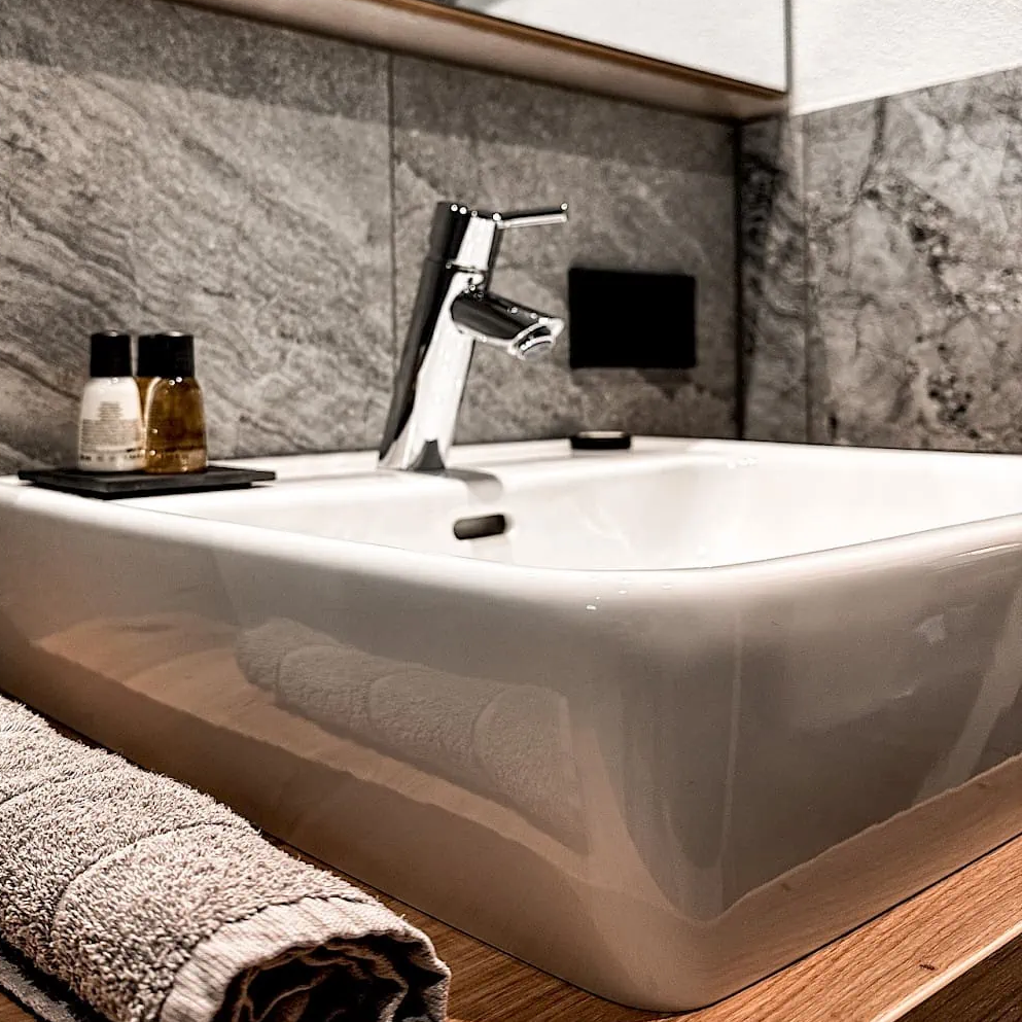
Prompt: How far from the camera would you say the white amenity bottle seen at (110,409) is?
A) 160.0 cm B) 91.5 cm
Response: B)

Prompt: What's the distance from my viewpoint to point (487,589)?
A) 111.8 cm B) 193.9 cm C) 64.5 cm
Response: C)

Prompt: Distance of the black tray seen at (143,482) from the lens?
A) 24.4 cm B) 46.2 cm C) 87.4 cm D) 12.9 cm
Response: C)

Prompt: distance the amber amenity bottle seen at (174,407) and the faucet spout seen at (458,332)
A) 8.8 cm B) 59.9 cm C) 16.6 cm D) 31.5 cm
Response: C)

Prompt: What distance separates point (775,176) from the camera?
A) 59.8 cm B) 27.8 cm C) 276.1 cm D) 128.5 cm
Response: D)

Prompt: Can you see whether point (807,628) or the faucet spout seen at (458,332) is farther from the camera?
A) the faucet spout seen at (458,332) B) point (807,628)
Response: A)

